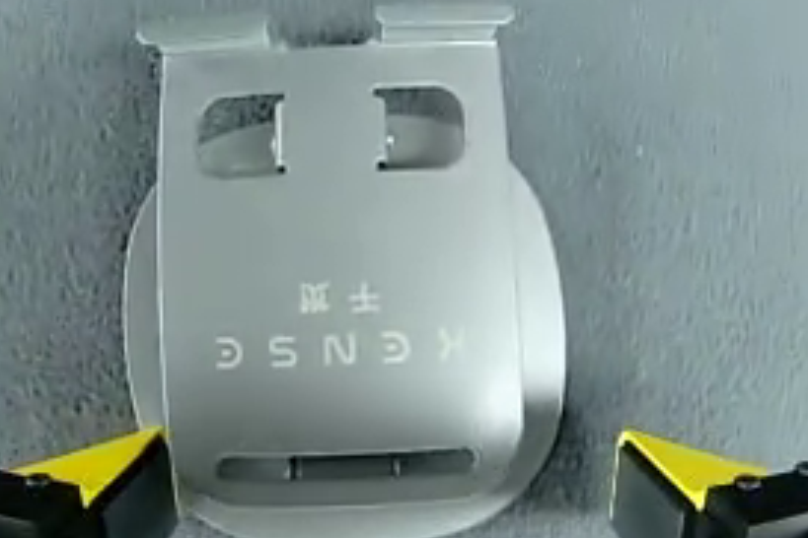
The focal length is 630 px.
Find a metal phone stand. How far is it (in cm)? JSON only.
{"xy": [338, 308], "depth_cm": 9.7}
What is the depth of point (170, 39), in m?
0.097
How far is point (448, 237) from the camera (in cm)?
9.9
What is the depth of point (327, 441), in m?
0.095
